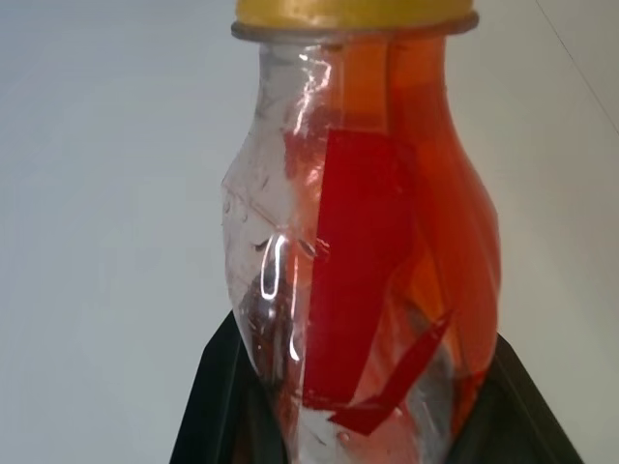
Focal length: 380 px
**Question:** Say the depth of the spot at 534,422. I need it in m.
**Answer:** 0.064 m.

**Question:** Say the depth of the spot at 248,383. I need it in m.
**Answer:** 0.066 m.

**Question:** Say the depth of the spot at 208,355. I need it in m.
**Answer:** 0.070 m.

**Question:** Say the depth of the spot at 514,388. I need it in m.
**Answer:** 0.068 m.

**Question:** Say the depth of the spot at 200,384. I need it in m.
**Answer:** 0.065 m.

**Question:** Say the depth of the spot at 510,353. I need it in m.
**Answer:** 0.077 m.

